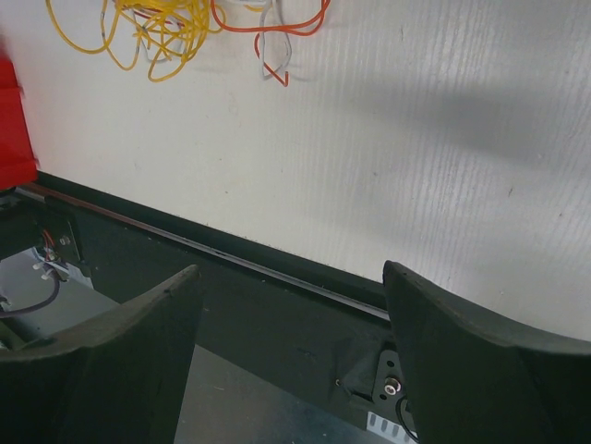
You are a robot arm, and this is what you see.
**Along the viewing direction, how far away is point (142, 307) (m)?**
0.097 meters.

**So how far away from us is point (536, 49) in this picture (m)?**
0.173 meters.

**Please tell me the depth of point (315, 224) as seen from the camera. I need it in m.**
0.280 meters.

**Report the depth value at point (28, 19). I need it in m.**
0.354 meters.

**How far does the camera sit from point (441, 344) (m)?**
0.092 meters.

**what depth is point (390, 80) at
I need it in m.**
0.212 meters.

